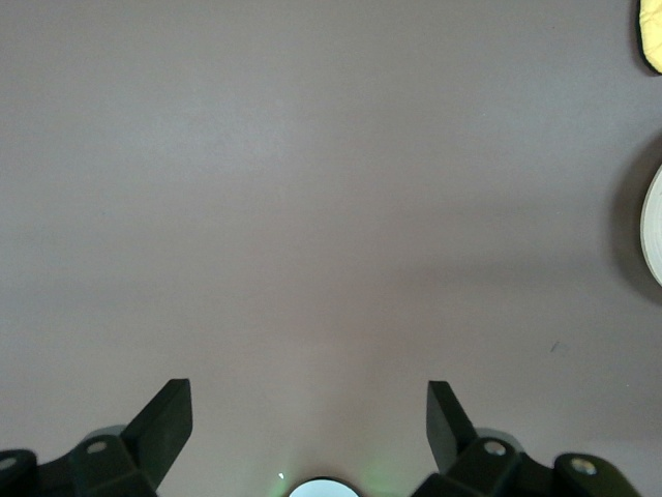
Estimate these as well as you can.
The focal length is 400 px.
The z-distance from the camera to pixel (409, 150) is 584 mm.
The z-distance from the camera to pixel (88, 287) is 664 mm.
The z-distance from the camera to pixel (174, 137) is 602 mm.
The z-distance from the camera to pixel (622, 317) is 624 mm.
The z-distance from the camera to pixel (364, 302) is 641 mm.
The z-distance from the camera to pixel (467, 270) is 620 mm.
